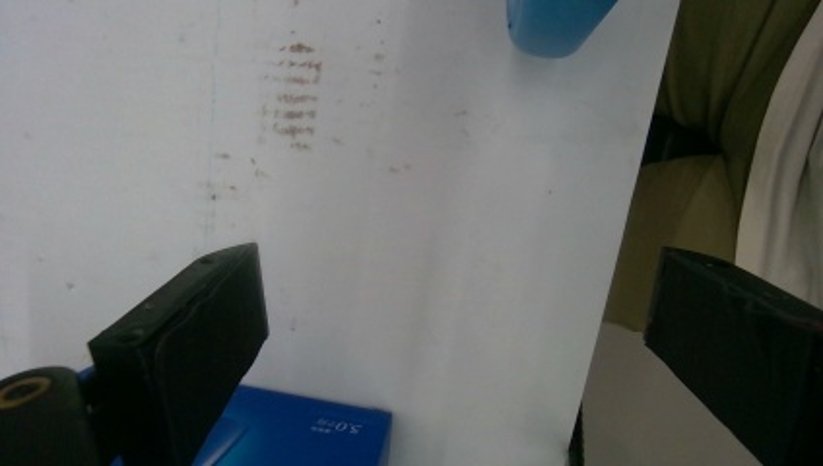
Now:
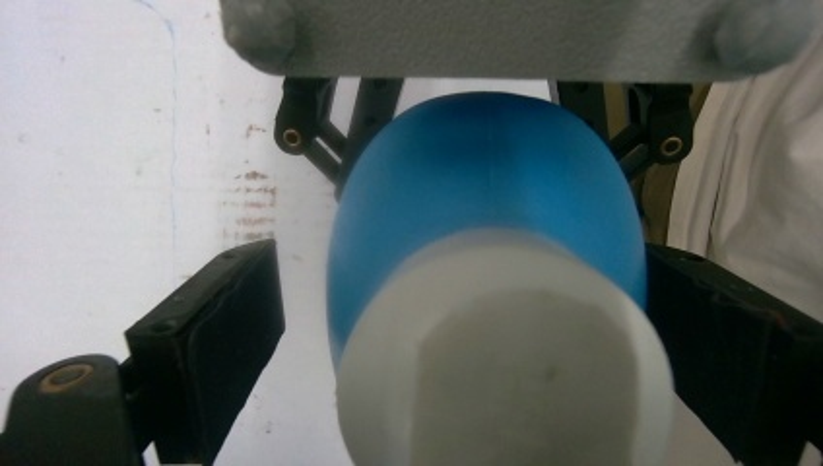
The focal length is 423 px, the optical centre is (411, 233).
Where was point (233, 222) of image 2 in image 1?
[274, 98]
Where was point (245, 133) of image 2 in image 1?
[293, 1]
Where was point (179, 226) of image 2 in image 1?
[218, 99]
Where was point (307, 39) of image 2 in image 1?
moved
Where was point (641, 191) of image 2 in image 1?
[721, 121]
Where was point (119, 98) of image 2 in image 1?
out of view
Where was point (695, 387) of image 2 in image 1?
on the gripper
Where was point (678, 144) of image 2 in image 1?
moved
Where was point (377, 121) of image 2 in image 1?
moved
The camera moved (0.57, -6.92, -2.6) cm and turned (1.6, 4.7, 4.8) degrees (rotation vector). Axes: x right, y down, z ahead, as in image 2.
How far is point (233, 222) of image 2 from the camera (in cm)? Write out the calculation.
Match in image 1: (274, 98)
Lens distortion: small
Without the rotation = (274, 98) rotated by (-1.6, -4.7, -4.8) degrees = (225, 120)
Shift in y = 120 - 222 = -102 px
Pixels from centre = 120 - 233 = -113 px
Depth = (focal length * move down - pixels from centre * move ahead) / shift = (423 * (-6.92) - (-113) * (-2.6)) / (-102) = (-2927.16 - 293.8) / (-102) = -3220.96 / (-102) = 31.6 cm
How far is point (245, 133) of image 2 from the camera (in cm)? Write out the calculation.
Match in image 1: (293, 1)
Lens distortion: small
Without the rotation = (293, 1) rotated by (-1.6, -4.7, -4.8) degrees = (238, 22)
Shift in y = 22 - 133 = -111 px
Pixels from centre = 22 - 233 = -211 px
Depth = (focal length * move down - pixels from centre * move ahead) / shift = (423 * (-6.92) - (-211) * (-2.6)) / (-111) = (-2927.16 - 548.6) / (-111) = -3475.76 / (-111) = 31.3 cm
